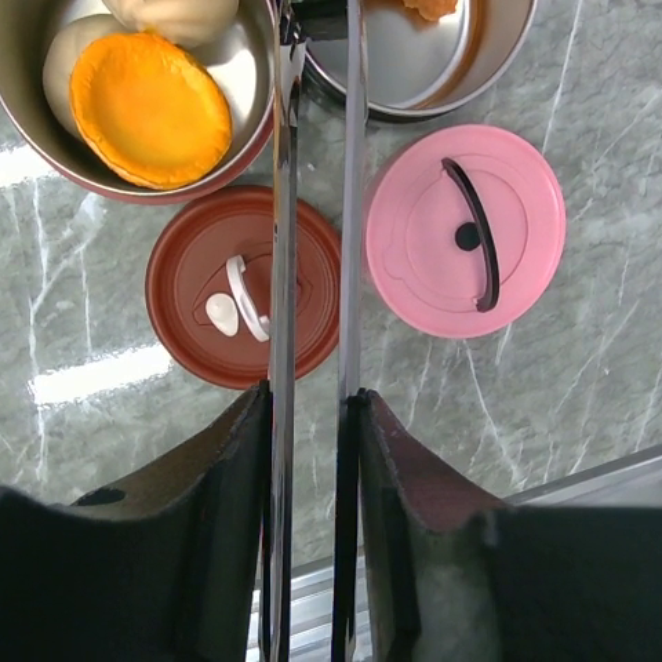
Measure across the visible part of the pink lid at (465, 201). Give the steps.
Actual span: about 12.0 cm
Edges: (465, 126), (465, 337)
Span in the image = 337 - 126 = 211 px
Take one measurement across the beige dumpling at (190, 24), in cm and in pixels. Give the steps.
Actual span: about 4.2 cm
Edges: (123, 24), (229, 24)
Span in the image = 229 - 123 = 106 px
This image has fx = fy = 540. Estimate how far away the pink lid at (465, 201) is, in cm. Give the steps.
Depth = focal length * actual span / span in the image = 540 * 12.0 / 211 = 30.7 cm
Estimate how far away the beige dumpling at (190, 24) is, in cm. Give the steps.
Depth = focal length * actual span / span in the image = 540 * 4.2 / 106 = 21.4 cm
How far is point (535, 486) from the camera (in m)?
0.39
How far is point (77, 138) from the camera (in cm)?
23.7
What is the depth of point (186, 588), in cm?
6.3
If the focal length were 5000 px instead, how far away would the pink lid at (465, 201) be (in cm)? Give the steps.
Depth = focal length * actual span / span in the image = 5000 * 12.0 / 211 = 284.4 cm
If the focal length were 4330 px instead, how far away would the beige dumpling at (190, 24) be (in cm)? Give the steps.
Depth = focal length * actual span / span in the image = 4330 * 4.2 / 106 = 171.6 cm
